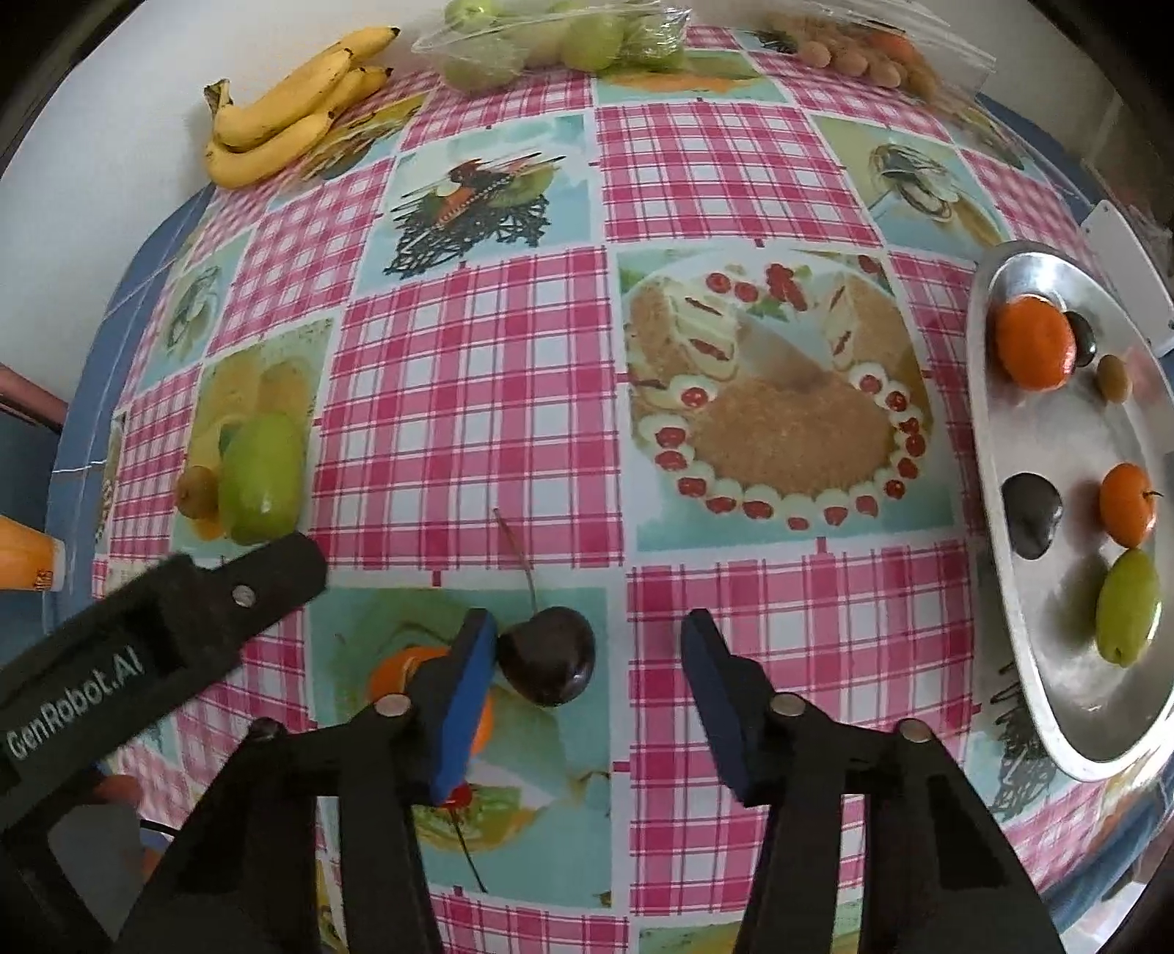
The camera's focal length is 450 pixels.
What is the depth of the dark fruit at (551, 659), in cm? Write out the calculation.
Actual span ≈ 2.4 cm
Opposite edges: (529, 619), (574, 698)
Apparent span = sqrt((574 - 529)^2 + (698 - 619)^2) = 91 px
Depth = focal length * actual span / apparent span = 450 * 2.4 / 91 = 11.9 cm
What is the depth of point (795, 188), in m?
0.152
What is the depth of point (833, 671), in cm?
11.4
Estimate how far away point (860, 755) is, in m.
0.061
